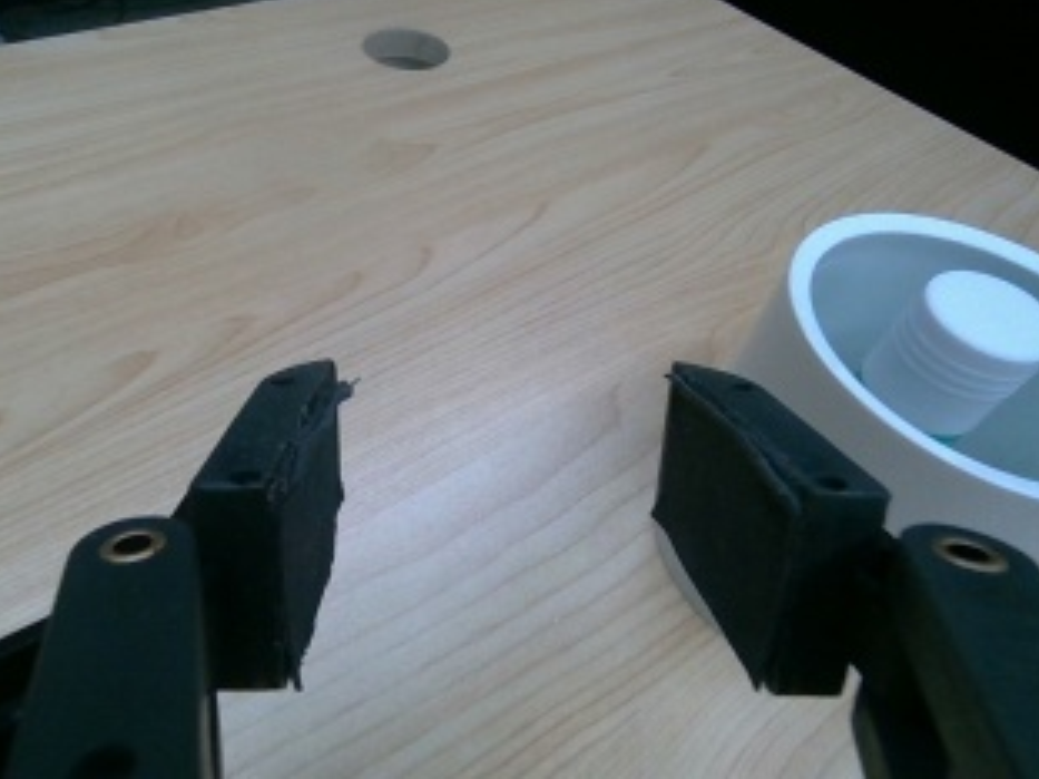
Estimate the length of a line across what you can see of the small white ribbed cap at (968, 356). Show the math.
Real span: about 2.5 cm
Edges: (909, 309), (1013, 393)
Span in the image = sqrt((1013 - 909)^2 + (393 - 309)^2) = 134 px
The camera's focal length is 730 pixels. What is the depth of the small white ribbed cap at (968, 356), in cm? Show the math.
Distance = focal length * real span / span in the image = 730 * 2.5 / 134 = 13.6 cm
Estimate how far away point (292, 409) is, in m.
0.086
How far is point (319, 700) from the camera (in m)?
0.183
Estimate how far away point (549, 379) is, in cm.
26.0
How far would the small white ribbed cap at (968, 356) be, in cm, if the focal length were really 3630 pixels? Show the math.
Distance = focal length * real span / span in the image = 3630 * 2.5 / 134 = 67.7 cm
